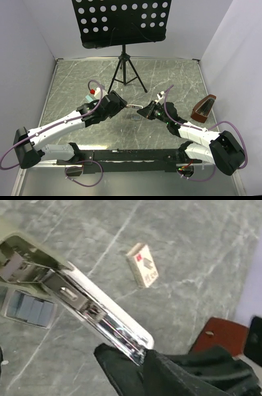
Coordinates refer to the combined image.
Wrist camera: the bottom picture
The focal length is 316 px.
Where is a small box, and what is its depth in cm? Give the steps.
Pixel: (143, 265)
Edge pixels: (135, 245), (150, 285)
Apparent size = sqrt((150 - 135)^2 + (285 - 245)^2) = 43 px
Actual size: about 5.9 cm
Distance = focal length * actual size / apparent size = 316 * 5.9 / 43 = 43.4 cm
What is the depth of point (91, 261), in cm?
38.5
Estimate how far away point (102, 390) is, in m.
0.447
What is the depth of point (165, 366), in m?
0.115
